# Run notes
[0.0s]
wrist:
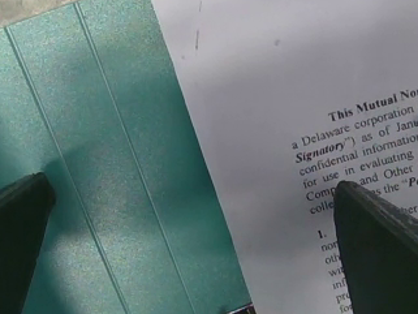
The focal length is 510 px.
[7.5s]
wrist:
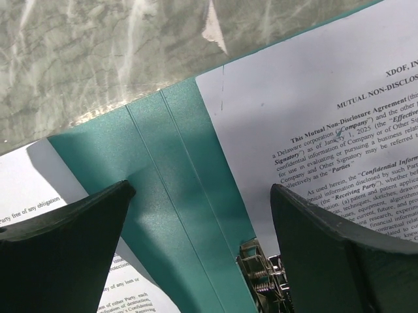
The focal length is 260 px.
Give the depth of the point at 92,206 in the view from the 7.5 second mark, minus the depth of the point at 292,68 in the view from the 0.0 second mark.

-36 mm

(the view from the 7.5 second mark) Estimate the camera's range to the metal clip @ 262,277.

Approx. 164 mm

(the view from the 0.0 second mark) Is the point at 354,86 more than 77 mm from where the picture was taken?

Yep

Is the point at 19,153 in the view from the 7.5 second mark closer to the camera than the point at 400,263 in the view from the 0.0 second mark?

Nope

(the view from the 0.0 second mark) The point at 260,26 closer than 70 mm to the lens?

Nope

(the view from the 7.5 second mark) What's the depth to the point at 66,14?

Approx. 130 mm

